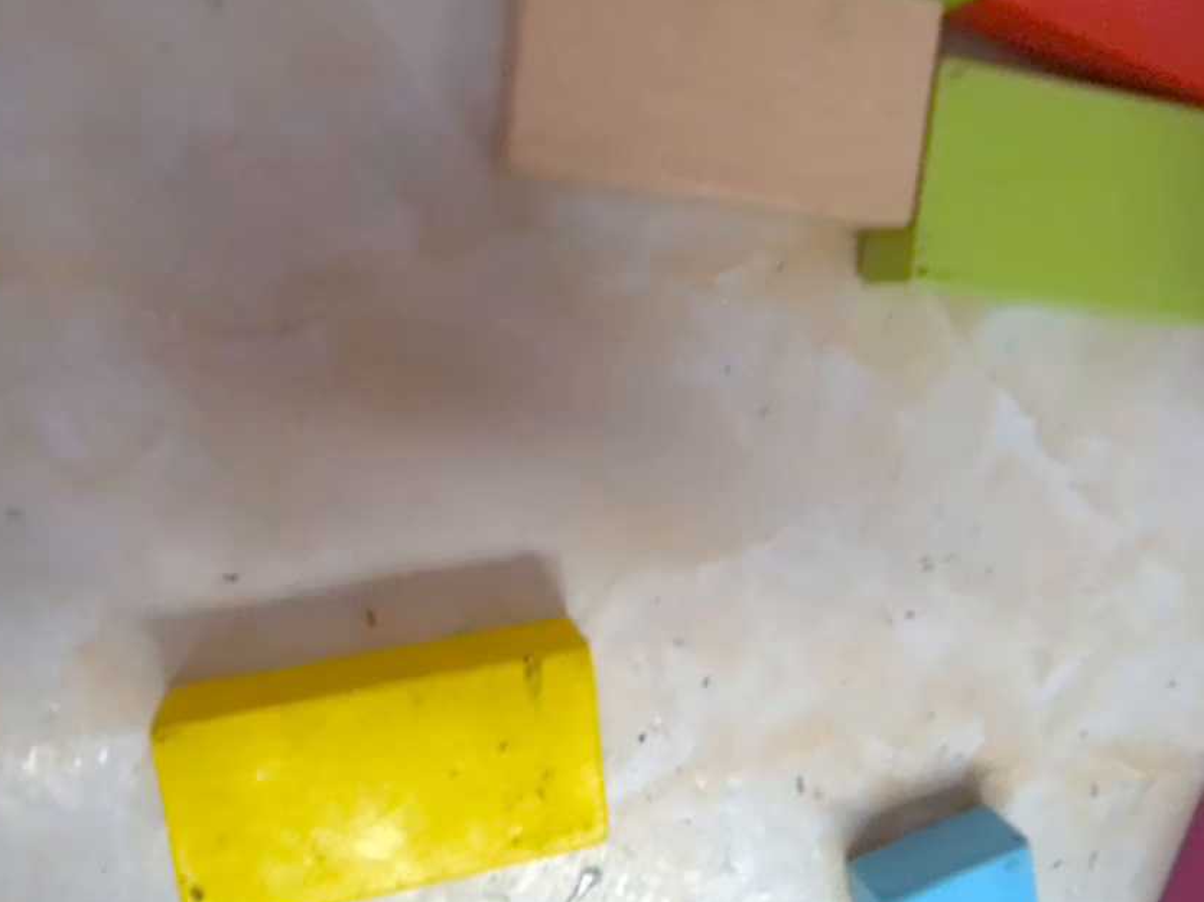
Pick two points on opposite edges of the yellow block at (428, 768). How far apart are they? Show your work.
Real span ≈ 6.0 cm
Opposite edges: (166, 816), (599, 738)
Span in pixels = √((599 - 166)² + (816 - 738)²) = 440 px
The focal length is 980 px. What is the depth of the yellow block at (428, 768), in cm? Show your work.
Distance = focal length × real span / span in pixels = 980 × 6.0 / 440 = 13.4 cm
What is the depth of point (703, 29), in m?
0.129
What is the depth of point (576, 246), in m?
0.144
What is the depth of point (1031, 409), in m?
0.166
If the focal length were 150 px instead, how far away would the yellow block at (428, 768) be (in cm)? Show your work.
Distance = focal length × real span / span in pixels = 150 × 6.0 / 440 = 2.0 cm
